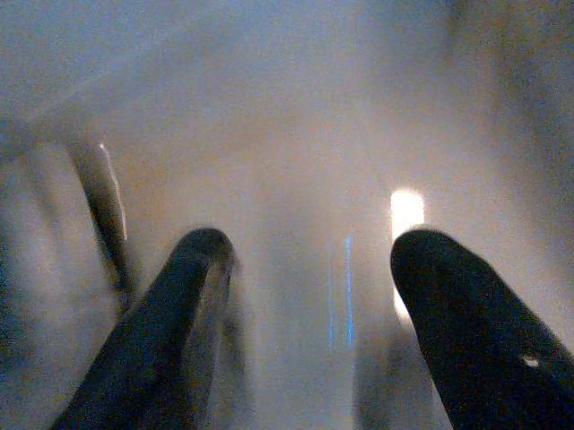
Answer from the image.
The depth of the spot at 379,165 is 60.5 centimetres.
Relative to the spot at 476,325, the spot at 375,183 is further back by 54.1 centimetres.
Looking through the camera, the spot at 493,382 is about 6.1 centimetres away.
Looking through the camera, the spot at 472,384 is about 6.7 centimetres away.
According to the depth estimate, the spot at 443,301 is 7.7 centimetres from the camera.
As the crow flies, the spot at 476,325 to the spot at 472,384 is 1.2 centimetres.
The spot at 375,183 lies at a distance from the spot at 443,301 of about 54.5 centimetres.
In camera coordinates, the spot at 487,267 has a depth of 7.4 centimetres.
